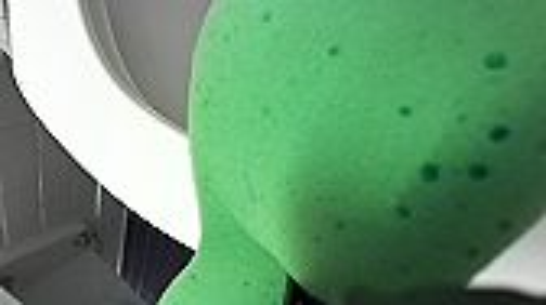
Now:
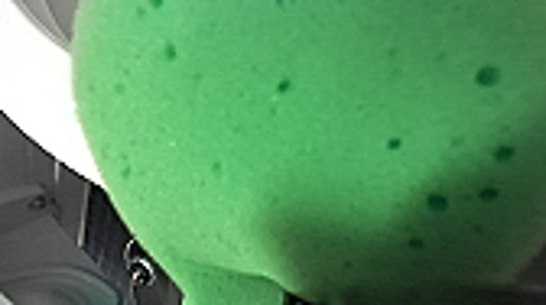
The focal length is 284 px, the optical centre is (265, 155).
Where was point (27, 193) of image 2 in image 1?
[72, 230]
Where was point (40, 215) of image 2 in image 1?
[84, 251]
